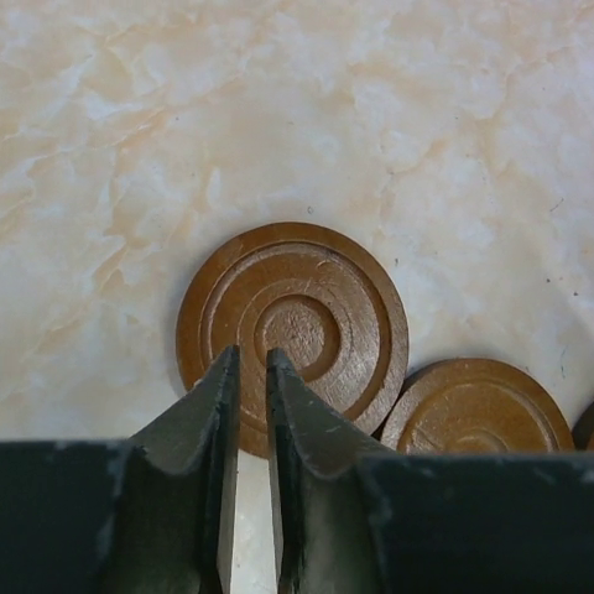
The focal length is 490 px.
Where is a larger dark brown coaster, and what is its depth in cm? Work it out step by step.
Pixel: (296, 287)
Endpoints: (179, 360), (402, 310)
Apparent span = sqrt((402 - 179)^2 + (360 - 310)^2) = 229 px
True span: about 10.7 cm
Depth = focal length * true span / apparent span = 490 * 10.7 / 229 = 22.9 cm
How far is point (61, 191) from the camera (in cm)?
21.8
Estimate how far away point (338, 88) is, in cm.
24.9
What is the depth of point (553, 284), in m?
0.26
